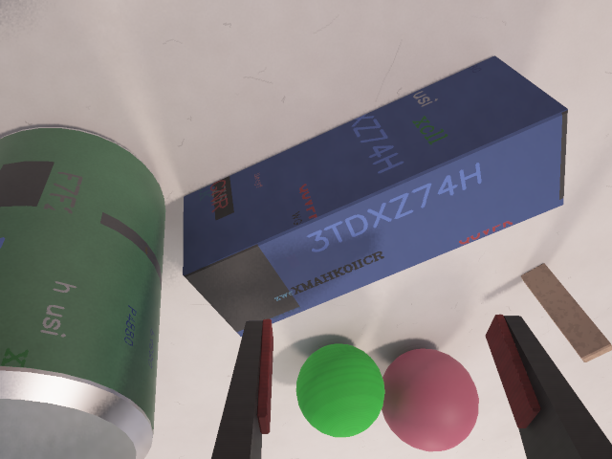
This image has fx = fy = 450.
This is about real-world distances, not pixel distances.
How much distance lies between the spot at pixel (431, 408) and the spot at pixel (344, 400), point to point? about 0.060 meters
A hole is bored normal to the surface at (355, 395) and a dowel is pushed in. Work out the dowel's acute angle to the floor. about 38°
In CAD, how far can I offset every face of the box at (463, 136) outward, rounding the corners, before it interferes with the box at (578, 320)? about 0.113 meters
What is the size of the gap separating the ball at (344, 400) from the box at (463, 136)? about 0.088 meters
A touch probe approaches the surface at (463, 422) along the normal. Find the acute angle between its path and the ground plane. about 54°
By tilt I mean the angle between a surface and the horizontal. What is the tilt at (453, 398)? about 62°
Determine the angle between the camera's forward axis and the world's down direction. about 43°
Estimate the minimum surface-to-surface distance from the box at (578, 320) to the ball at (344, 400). about 0.108 meters
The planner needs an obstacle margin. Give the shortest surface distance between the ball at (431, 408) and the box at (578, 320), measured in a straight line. about 0.065 meters
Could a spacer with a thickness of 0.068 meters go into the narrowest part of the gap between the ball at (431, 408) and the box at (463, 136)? yes
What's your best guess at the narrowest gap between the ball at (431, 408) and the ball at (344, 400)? about 0.007 meters
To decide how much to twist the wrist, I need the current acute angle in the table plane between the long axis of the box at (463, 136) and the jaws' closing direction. about 21°
